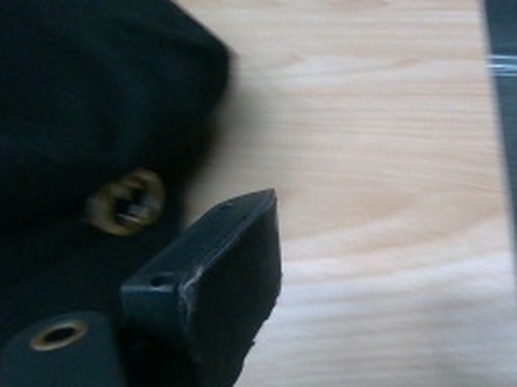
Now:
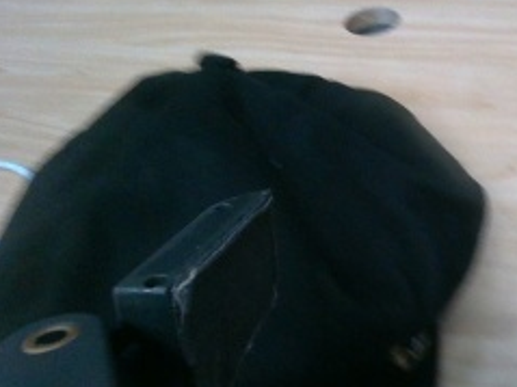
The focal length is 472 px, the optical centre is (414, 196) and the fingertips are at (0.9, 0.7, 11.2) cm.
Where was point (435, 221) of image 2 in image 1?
[149, 64]
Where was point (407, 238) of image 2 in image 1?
[108, 80]
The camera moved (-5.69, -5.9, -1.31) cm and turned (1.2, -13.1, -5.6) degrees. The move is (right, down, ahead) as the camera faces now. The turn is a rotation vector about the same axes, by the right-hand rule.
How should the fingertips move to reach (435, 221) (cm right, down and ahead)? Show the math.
Match in image 1: (149, 64)
Lens distortion: small
With the camera's turn undone = (149, 64) rotated by (-1.2, 13.1, 5.6) degrees = (290, 68)
Parallax in y = 68 - 221 = -153 px
Pixels from centre = 68 - 196 = -128 px
Depth = (focal length * move down - pixels from centre * move ahead) / parallax = (472 * (-5.9) - (-128) * (-1.31)) / (-153) = (-2784.8 - 167.68) / (-153) = -2952.48 / (-153) = 19.3 cm
Right of the camera = (x - centre x) * depth / focal length = (435 - 414) * 19.3 / 472 = 0.9 cm
Down from the camera = (y - centre y) * depth / focal length = (221 - 196) * 19.3 / 472 = 1.0 cm
From the fingertips = (right, down, depth) - fingertips = (0.9, 1.0, 19.3) - (0.9, 0.7, 11.2) = (0.0, 0.3, 8.1) cm
Would closing now pinch that exact spot? no
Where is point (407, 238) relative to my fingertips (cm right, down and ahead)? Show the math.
Match in image 1: (108, 80)
Lens distortion: small
With the camera's turn undone = (108, 80) rotated by (-1.2, 13.1, 5.6) degrees = (255, 81)
Parallax in y = 81 - 238 = -157 px
Pixels from centre = 81 - 196 = -115 px
Depth = (focal length * move down - pixels from centre * move ahead) / parallax = (472 * (-5.9) - (-115) * (-1.31)) / (-157) = (-2784.8 - 150.65) / (-157) = -2935.45 / (-157) = 18.7 cm
Right of the camera = (x - centre x) * depth / focal length = (407 - 414) * 18.7 / 472 = -0.3 cm
Down from the camera = (y - centre y) * depth / focal length = (238 - 196) * 18.7 / 472 = 1.7 cm
From the fingertips = (right, down, depth) - fingertips = (-0.3, 1.7, 18.7) - (0.9, 0.7, 11.2) = (-1.2, 1.0, 7.5) cm
Would closing now pinch that exact spot? no
